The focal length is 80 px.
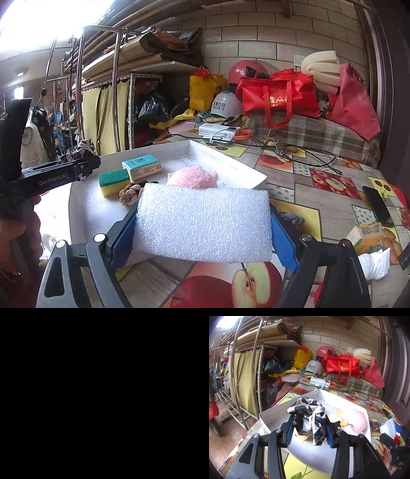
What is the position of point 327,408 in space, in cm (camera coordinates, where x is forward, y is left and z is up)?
(30.2, -7.7, -4.1)

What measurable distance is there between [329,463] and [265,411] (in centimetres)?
17.9

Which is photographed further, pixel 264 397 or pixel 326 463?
pixel 264 397

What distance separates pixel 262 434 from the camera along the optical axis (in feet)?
0.46

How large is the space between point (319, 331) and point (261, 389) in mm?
1128

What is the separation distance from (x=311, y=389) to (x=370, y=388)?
672 mm

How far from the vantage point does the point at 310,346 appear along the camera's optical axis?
3.035ft

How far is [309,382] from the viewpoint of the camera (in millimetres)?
579

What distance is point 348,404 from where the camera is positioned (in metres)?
0.31

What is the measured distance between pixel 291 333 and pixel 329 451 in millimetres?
1070

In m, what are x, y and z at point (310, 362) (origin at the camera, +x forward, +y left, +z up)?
(0.826, -0.017, 0.412)

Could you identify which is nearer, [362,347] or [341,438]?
[341,438]

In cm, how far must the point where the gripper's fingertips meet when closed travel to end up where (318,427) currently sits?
4.6

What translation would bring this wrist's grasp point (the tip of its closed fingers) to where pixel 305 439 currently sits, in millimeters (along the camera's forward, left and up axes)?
(22, 7, -56)

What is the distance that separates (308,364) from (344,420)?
0.78 m

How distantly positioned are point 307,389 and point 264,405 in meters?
0.85

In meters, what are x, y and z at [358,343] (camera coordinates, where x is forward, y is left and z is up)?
(0.745, -0.720, 0.791)

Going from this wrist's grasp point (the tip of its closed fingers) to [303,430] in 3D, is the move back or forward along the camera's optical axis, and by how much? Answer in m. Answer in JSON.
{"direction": "back", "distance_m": 0.033}

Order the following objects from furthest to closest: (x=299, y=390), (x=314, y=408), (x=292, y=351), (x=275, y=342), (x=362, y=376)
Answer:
(x=292, y=351) > (x=362, y=376) > (x=275, y=342) > (x=299, y=390) > (x=314, y=408)

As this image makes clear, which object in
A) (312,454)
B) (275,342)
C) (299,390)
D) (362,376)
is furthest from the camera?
(362,376)

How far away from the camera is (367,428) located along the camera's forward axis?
178 millimetres

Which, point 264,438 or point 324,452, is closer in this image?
point 264,438

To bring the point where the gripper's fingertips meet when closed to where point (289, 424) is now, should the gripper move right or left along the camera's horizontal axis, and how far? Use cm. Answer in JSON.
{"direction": "left", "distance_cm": 2.3}

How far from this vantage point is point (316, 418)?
0.300 ft

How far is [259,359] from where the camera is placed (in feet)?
2.18

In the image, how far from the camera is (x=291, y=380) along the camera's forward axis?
78.5 centimetres

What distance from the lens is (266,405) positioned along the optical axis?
1.03 meters
